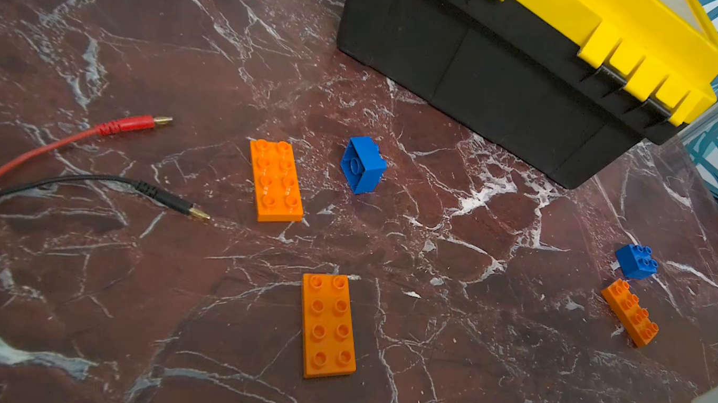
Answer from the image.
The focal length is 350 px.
Can the hand, opened 2cm, get around the orange oblong brick at (329,359)?
Answer: No
How long is the orange oblong brick at (329,359) in actual size? Roughly is fine.
Answer: 6cm
